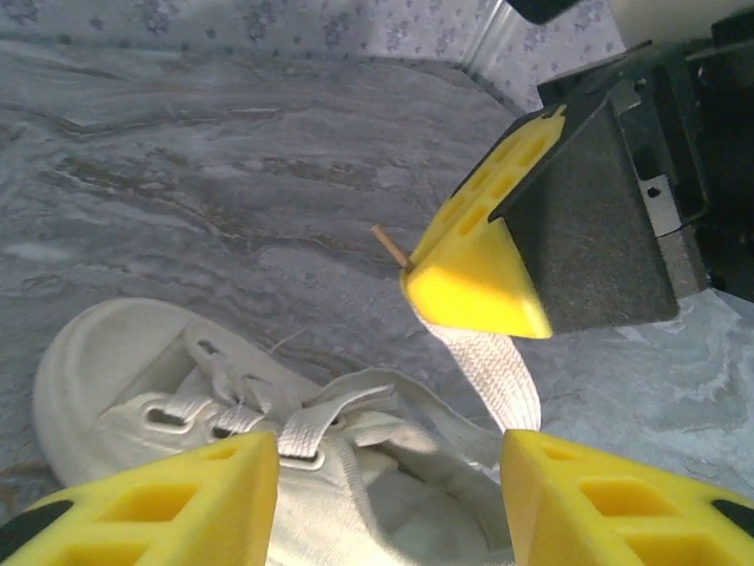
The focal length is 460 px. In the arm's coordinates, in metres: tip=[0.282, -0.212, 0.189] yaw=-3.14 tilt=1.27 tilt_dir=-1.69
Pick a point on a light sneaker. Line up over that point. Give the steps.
Light sneaker: at (145, 382)
Where the gripper would land: below the image
Offset right in the image: about -0.071 m
Offset up in the image: about 0.074 m
Image right, in the arm's axes = (cos(yaw), sin(yaw)) = (cos(-3.14), sin(-3.14)) = (-1.000, -0.002)
Image up, in the arm's axes = (-sin(yaw), cos(yaw)) = (0.002, -1.000)
Move = offset right * image right + offset up * image up = -0.071 * (-1.000, -0.002) + 0.074 * (0.002, -1.000) = (0.071, -0.074) m
New position = tip + move = (0.282, -0.212) + (0.071, -0.074) = (0.353, -0.286) m
Length of the move = sqrt(0.071^2 + (-0.074)^2) = 0.103 m
Lined up before moving (within 0.02 m)? 0.103 >= 0.02, so no
